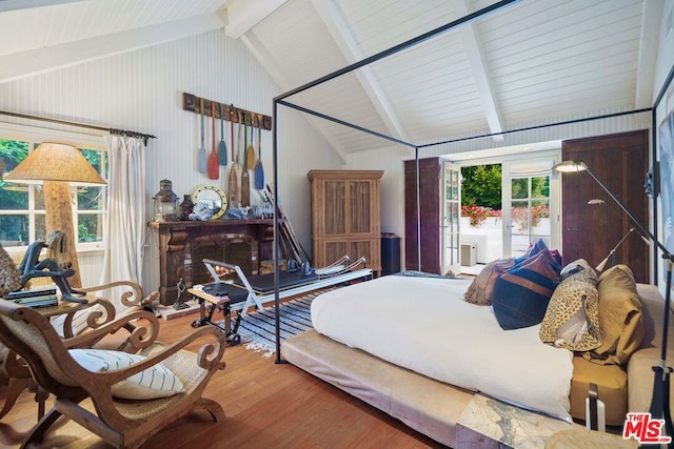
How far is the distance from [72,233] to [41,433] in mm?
1808

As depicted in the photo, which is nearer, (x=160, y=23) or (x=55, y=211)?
(x=55, y=211)

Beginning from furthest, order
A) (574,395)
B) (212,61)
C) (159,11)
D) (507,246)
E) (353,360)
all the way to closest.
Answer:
1. (507,246)
2. (212,61)
3. (159,11)
4. (353,360)
5. (574,395)

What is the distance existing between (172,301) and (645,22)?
5.51 metres

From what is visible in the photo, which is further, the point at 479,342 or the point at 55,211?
the point at 55,211

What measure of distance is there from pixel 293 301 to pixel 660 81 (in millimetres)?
4118

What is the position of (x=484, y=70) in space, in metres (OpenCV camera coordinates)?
(1.75, -1.82, 3.71)

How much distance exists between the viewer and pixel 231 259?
14.8 ft

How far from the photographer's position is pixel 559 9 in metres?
3.07

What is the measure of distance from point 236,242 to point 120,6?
112 inches

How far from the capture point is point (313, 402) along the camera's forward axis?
191cm

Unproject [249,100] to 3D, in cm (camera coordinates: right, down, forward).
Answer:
(-136, -192, 486)

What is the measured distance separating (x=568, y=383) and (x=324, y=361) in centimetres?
129

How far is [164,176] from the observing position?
156 inches

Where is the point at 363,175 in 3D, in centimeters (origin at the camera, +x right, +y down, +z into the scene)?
(45, -84, 531)

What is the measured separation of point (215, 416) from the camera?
67.7 inches

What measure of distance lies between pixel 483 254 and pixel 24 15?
7627 millimetres

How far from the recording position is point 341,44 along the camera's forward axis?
4020mm

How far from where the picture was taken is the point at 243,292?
3.14 meters

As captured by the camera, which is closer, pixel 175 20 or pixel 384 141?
pixel 175 20

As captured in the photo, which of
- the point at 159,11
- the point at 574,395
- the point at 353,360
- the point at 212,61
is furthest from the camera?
the point at 212,61

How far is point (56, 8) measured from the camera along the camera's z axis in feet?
8.32

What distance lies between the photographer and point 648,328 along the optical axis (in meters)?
1.53
